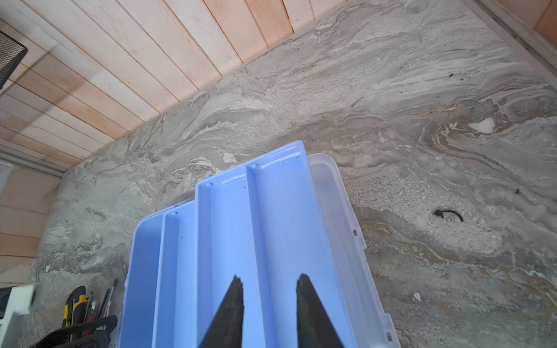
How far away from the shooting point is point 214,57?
0.50 metres

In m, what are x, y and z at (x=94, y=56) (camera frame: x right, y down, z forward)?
(-0.418, -0.250, 0.455)

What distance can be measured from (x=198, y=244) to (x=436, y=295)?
0.797 feet

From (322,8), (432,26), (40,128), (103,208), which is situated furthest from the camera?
(40,128)

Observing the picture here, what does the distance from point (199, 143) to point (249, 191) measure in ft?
0.93

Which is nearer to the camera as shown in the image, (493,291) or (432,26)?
(493,291)

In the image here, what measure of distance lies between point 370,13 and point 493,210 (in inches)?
13.47

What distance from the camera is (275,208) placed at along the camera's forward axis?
22.2cm

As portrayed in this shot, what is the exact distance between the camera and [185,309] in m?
0.24

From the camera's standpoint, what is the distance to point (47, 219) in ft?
2.10

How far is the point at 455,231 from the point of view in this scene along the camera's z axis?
238 mm

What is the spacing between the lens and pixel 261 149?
0.38m

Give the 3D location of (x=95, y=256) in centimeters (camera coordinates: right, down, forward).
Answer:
(-41.9, 17.6, 47.4)

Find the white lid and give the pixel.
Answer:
(335, 203)

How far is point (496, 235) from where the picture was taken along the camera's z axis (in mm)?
225

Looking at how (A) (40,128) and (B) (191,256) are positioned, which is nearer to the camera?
(B) (191,256)

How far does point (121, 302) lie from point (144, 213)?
0.16 metres

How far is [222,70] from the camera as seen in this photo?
531 mm
